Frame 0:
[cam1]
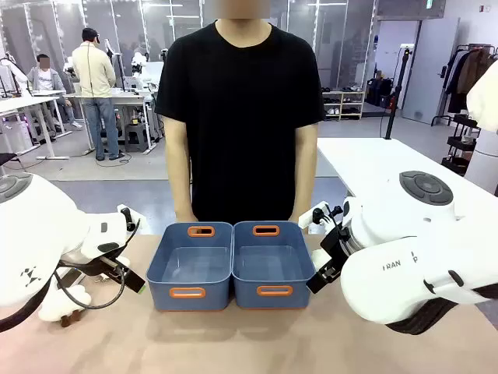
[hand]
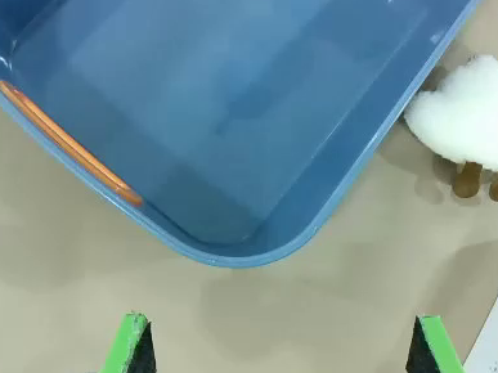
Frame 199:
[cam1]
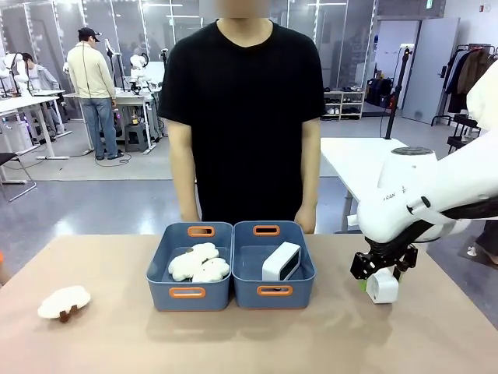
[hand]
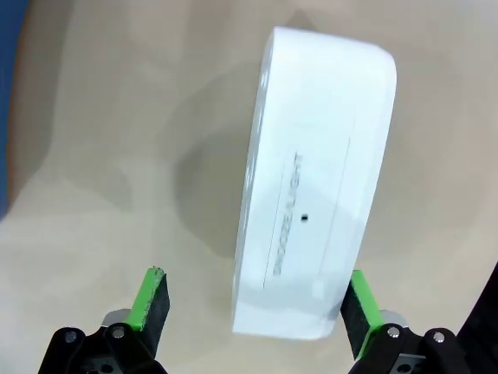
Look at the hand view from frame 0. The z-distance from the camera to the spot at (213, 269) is twenty-five centimetres.
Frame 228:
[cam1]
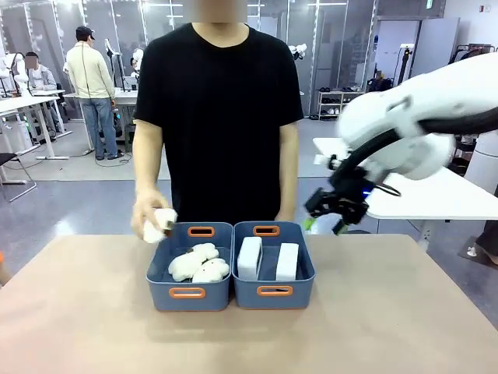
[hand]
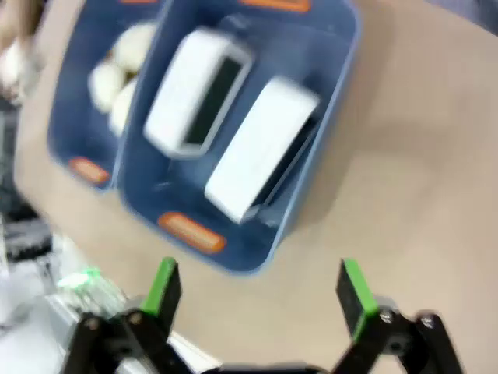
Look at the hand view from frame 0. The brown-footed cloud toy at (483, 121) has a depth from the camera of twenty-four centimetres.
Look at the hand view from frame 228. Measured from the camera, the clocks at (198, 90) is twenty-seven centimetres away.
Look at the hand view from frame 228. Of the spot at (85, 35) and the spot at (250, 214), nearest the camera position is the spot at (250, 214).
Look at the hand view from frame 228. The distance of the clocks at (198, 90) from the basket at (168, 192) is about seventeen centimetres.
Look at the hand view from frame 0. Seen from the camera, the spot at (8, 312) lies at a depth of twenty-four centimetres.
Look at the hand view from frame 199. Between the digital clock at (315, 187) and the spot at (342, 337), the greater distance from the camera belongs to the spot at (342, 337).
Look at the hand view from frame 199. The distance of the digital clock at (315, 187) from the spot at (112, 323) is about nine centimetres.
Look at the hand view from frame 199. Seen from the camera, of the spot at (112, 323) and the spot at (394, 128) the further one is the spot at (394, 128).
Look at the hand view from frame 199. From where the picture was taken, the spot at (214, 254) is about twenty centimetres away.
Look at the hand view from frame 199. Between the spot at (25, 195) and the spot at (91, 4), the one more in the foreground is the spot at (91, 4).
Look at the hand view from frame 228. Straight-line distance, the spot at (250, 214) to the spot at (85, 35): thirty-nine centimetres.
